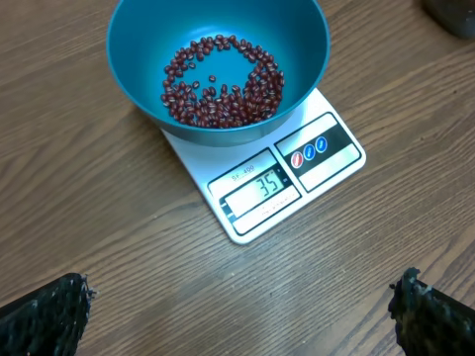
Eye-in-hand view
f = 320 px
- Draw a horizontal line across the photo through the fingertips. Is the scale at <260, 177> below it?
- No.
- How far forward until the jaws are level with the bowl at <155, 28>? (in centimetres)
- 24.3 cm along the approach axis.
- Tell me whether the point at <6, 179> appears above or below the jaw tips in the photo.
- In the photo, the point at <6, 179> is above the jaw tips.
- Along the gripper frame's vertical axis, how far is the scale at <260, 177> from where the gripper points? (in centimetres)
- It's 5.5 cm down in the gripper's frame.
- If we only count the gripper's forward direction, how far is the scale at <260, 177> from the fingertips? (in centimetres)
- 19.3 cm or so.
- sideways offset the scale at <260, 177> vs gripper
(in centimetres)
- 1.4 cm right, more or less.
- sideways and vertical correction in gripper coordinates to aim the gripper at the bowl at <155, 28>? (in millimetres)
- You'd move 80 mm left and 68 mm up.
